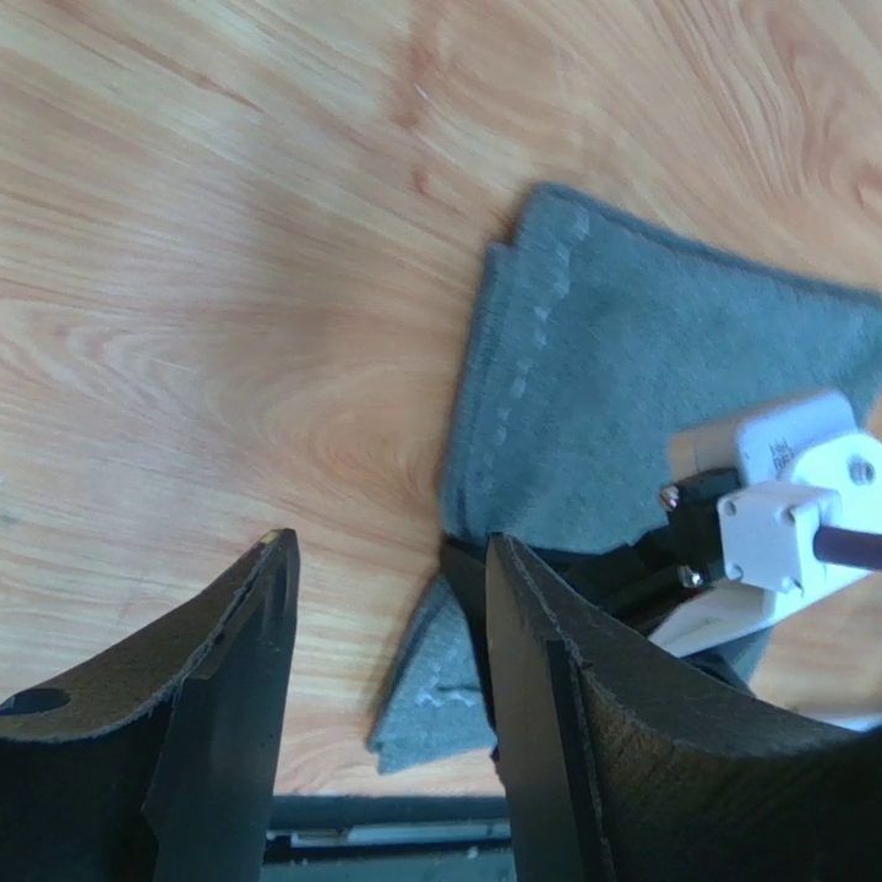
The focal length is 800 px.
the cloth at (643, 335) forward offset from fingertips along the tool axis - 0.173 metres
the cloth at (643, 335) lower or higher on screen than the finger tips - higher
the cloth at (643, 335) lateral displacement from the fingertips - 0.104 metres to the right
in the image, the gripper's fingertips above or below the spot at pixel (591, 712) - above
